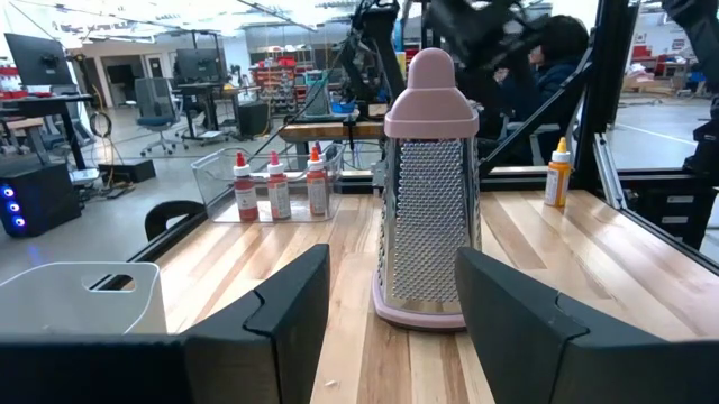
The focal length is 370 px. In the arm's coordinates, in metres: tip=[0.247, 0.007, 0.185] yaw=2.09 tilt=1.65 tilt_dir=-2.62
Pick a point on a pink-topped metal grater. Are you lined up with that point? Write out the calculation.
Pink-topped metal grater: pixel (429, 202)
Where the gripper would land if lowered vertically: below the image
Offset right in the image ≈ 0.048 m
Offset up in the image ≈ 0.212 m
Image right, in the arm's axes = (cos(yaw), sin(yaw)) = (cos(2.09), sin(2.09)) = (-0.496, 0.868)
Image up, in the arm's axes = (-sin(yaw), cos(yaw)) = (-0.868, -0.496)
Move = offset right × image right + offset up × image up = 0.048 × (-0.496, 0.868) + 0.212 × (-0.868, -0.496) = (-0.208, -0.063) m
Goal = tip + move = (0.247, 0.007) + (-0.208, -0.063) = (0.039, -0.056) m
Length of the move = √((-0.208)² + (-0.063)²) = 0.217 m
Lined up (within 0.02 m)? 0.217 ≥ 0.02, so no
